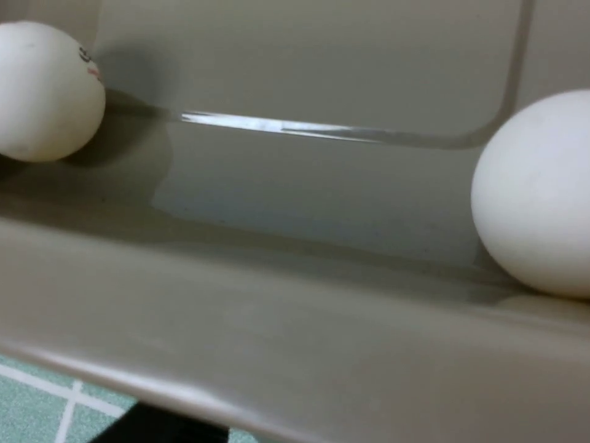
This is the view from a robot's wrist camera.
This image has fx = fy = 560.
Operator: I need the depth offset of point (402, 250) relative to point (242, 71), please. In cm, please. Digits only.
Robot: -3.1
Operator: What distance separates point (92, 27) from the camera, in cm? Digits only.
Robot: 19.8
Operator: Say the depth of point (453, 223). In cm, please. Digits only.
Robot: 14.1
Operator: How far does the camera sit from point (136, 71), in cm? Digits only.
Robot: 18.7
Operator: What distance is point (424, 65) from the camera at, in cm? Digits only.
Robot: 15.7
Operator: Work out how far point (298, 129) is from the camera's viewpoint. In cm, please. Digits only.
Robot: 16.4
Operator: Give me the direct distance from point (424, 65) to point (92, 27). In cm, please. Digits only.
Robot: 11.7
